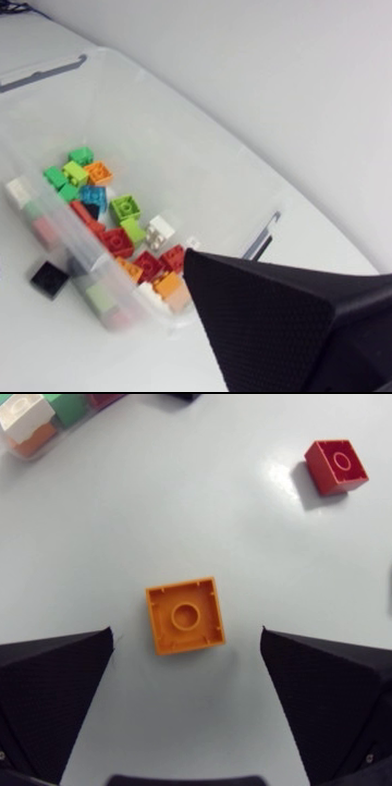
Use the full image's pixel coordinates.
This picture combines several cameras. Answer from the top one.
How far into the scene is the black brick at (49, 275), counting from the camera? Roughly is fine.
30cm.
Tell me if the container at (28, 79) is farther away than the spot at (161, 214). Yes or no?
No.
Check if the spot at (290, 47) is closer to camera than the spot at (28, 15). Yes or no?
Yes.
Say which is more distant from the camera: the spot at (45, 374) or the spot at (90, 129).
The spot at (90, 129).
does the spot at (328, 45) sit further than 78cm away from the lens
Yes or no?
No.
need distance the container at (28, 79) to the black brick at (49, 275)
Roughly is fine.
22cm.
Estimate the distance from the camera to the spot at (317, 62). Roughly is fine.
47cm.
